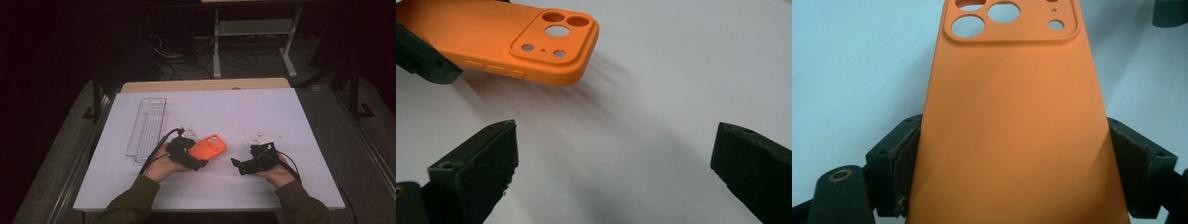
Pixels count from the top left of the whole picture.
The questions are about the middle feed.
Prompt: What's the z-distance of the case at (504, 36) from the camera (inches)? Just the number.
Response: 5.2

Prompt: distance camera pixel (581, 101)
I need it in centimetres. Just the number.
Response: 18.2

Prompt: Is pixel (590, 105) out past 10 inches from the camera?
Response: no

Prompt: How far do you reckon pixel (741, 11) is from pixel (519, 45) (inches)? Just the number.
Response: 11.1

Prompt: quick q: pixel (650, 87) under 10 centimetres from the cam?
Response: no

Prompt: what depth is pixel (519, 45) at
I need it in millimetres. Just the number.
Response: 125

